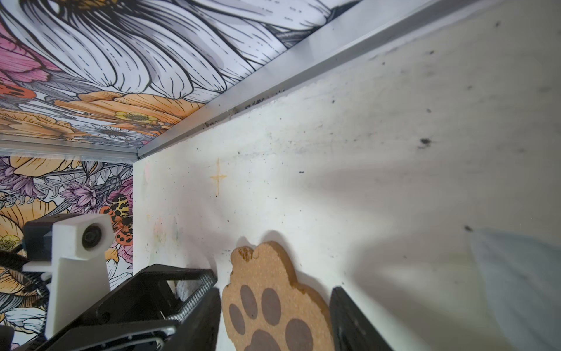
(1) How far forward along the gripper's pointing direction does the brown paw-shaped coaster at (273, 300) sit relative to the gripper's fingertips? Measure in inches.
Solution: 1.1
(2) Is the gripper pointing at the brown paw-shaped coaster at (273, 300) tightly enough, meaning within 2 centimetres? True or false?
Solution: False.
